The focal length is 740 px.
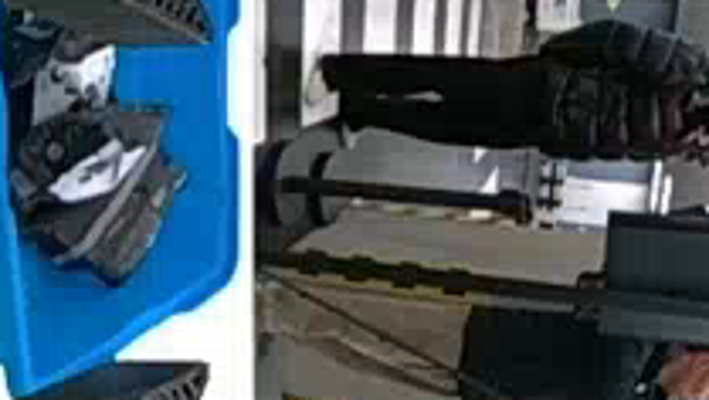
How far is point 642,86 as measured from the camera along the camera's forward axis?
2728 millimetres

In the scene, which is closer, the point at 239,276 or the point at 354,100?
the point at 239,276

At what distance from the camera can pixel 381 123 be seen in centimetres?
323.2

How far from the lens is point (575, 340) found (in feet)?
7.158

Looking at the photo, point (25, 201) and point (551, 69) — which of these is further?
point (551, 69)

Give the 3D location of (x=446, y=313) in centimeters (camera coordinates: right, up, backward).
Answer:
(31.0, -37.7, -241.4)

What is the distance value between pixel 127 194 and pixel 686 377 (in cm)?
206.5

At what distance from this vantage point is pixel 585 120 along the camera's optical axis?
9.099ft

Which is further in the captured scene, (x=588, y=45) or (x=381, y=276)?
(x=588, y=45)

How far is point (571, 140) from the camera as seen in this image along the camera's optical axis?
2.830 meters

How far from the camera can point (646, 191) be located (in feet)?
24.232

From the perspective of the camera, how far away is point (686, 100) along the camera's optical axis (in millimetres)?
2674

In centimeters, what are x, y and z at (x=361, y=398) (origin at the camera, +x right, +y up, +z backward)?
(3.8, -78.6, -292.2)

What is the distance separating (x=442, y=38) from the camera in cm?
506.1

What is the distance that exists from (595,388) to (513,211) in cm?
95.9

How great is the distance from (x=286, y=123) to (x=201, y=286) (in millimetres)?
2282

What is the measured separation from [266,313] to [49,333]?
2.092 m
